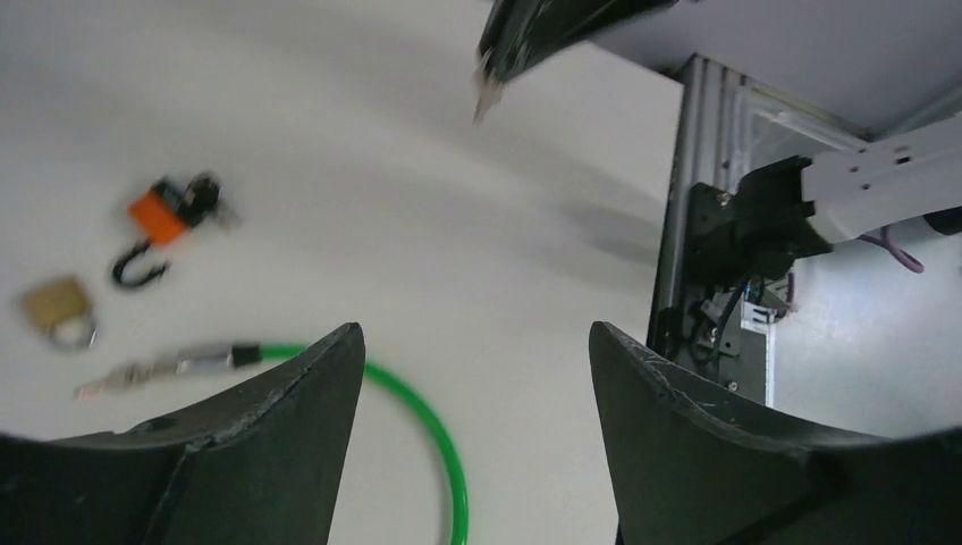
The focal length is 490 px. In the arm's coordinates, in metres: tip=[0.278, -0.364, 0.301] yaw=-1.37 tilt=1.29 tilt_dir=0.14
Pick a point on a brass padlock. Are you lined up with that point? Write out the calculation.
Brass padlock: pixel (55, 303)
Going straight down, the gripper lands at: (405, 425)
Gap right in the picture ≈ -0.270 m
Gap up in the picture ≈ 0.081 m
Picture right, in the arm's axes = (cos(yaw), sin(yaw)) = (cos(-1.37), sin(-1.37)) = (0.199, -0.980)
Picture up, in the arm's axes = (-sin(yaw), cos(yaw)) = (0.980, 0.199)
Move = gap right × picture right + gap up × picture up = -0.270 × (0.199, -0.980) + 0.081 × (0.980, 0.199) = (0.026, 0.281) m
New position = tip + move = (0.278, -0.364) + (0.026, 0.281) = (0.304, -0.083) m
Distance to move = √(0.026² + 0.281²) = 0.282 m
Lined up (within 0.02 m)? 0.282 ≥ 0.02, so no
